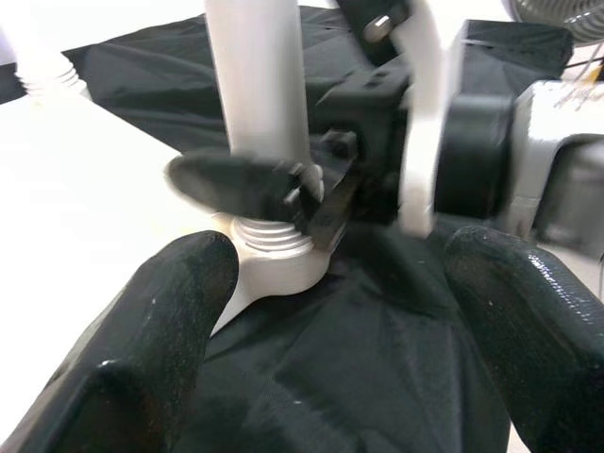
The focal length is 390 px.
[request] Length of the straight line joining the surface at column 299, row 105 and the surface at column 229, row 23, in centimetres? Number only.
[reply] 3.8
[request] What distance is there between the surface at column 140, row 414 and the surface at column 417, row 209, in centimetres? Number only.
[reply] 9.6
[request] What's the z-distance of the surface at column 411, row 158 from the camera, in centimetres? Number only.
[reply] 11.9
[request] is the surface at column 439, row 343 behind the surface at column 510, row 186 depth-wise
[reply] Yes
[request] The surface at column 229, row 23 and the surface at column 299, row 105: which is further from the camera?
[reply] surface at column 299, row 105
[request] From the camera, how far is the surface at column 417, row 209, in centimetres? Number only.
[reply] 12.5
